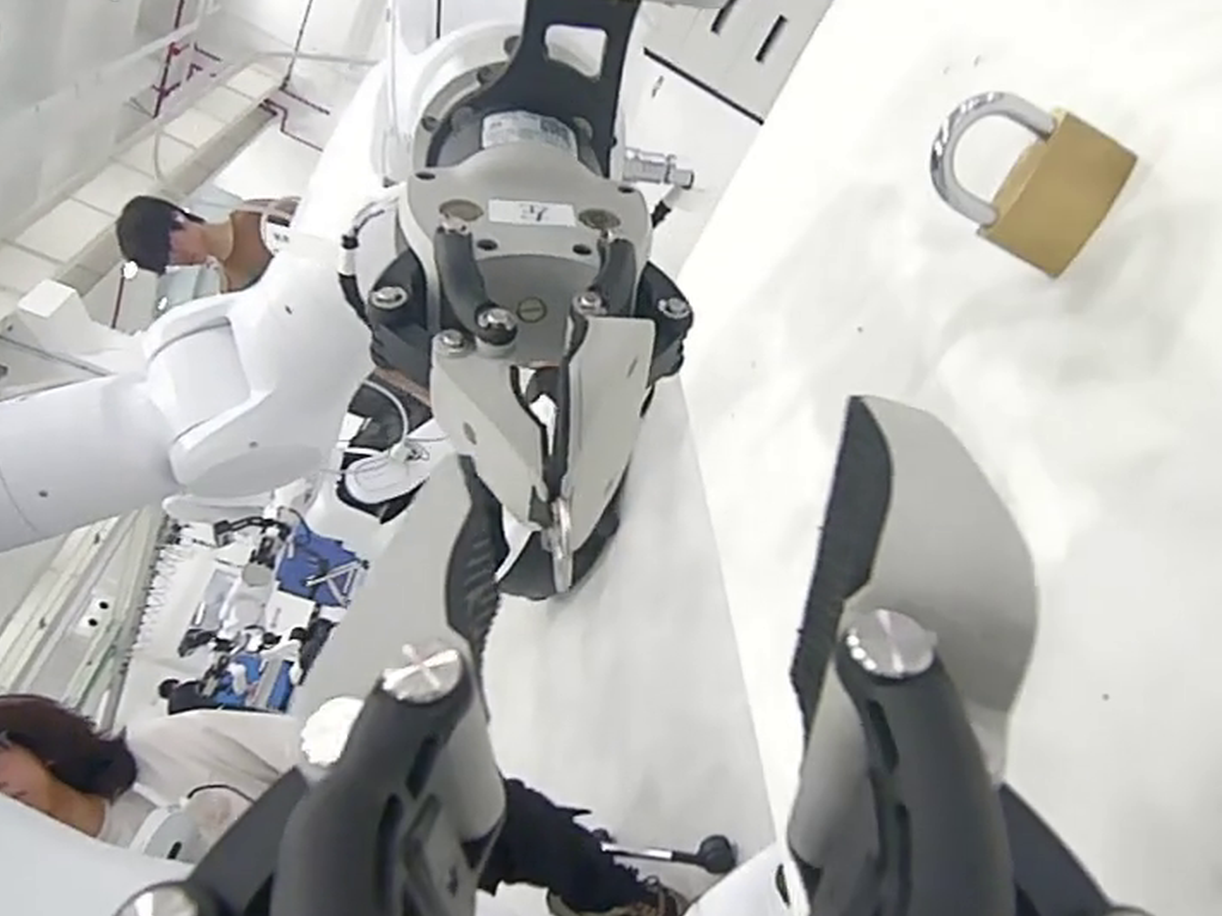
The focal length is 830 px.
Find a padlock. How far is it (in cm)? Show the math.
Position in the image: (1064, 184)
Endpoints: (985, 238), (1058, 112)
Span in pixels = √((1058 - 985)² + (238 - 112)²) = 146 px
True span ≈ 4.3 cm
Depth = focal length · true span / span in pixels = 830 · 4.3 / 146 = 24.4 cm
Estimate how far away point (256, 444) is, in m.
0.47
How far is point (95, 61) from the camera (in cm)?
516.4
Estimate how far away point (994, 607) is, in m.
0.09
